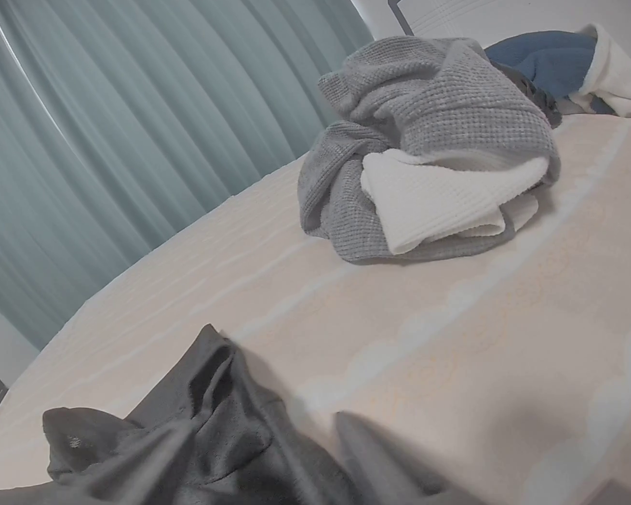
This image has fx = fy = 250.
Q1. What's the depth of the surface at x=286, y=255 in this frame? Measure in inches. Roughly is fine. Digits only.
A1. 9

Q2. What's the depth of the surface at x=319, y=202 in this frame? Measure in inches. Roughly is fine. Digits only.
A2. 9

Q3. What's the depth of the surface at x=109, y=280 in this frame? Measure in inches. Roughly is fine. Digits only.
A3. 49

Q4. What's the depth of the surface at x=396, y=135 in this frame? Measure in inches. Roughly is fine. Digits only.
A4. 7

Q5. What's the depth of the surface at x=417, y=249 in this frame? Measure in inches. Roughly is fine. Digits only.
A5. 6

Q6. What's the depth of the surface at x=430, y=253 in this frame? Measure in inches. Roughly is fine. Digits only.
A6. 6

